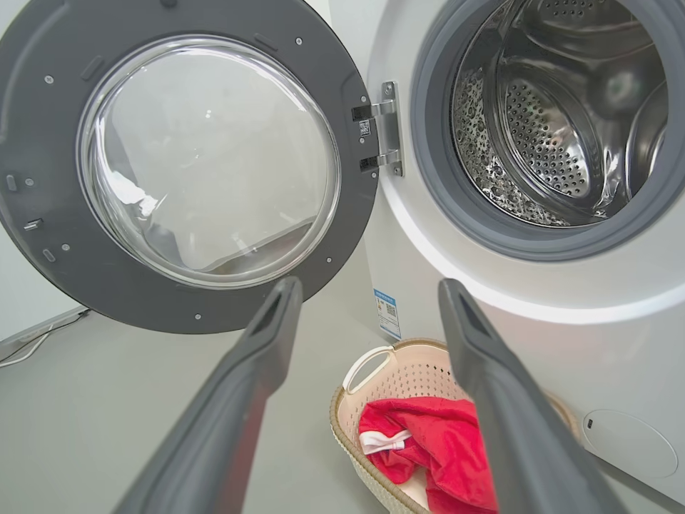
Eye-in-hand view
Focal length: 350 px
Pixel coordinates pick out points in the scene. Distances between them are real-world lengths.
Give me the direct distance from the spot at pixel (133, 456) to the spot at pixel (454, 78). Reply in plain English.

Close to 32.1 inches.

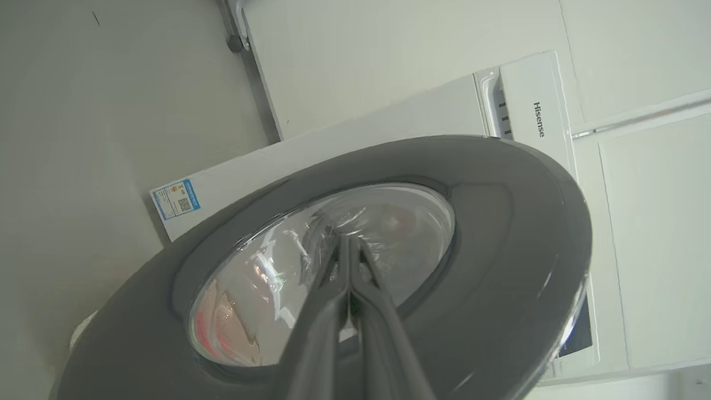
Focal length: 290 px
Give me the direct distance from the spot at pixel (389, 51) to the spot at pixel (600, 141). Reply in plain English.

Close to 29.0 inches.

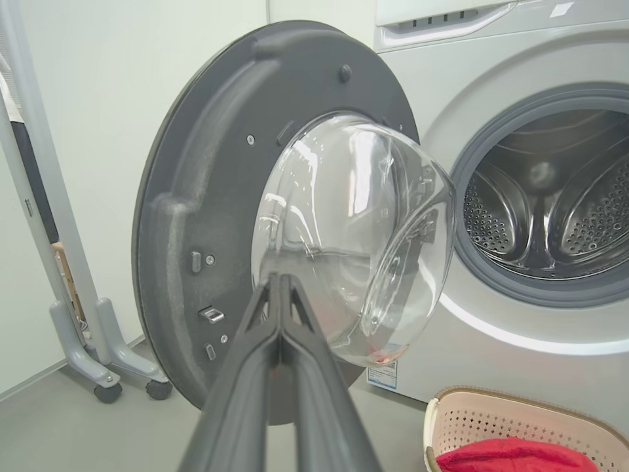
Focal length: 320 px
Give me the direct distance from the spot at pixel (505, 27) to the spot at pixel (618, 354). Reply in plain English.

Close to 19.7 inches.

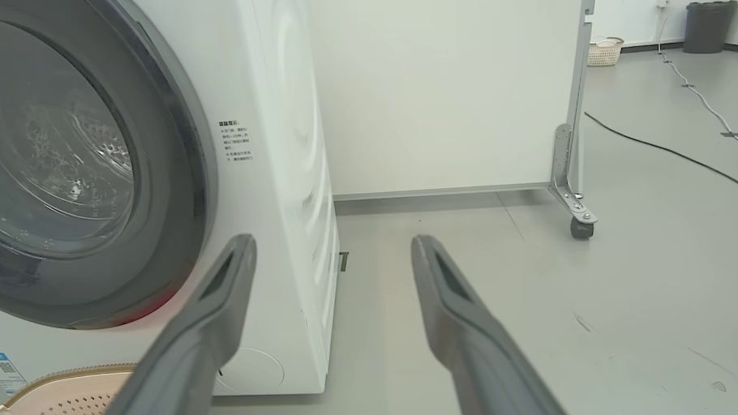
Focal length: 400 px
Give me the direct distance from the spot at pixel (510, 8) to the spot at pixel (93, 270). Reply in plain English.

Close to 35.2 inches.

